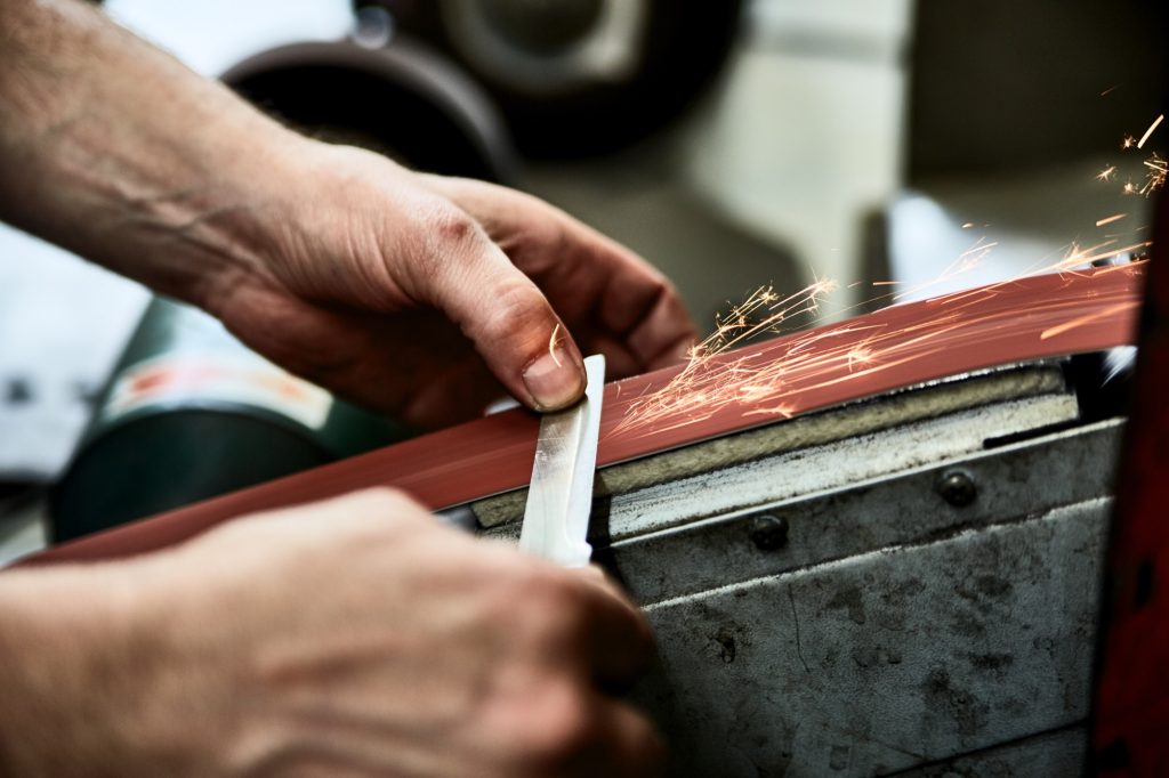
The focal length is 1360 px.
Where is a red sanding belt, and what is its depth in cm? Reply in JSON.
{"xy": [730, 411], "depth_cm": 46.7}
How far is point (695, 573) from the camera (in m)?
0.438
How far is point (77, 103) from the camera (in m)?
0.640
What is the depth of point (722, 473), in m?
0.451
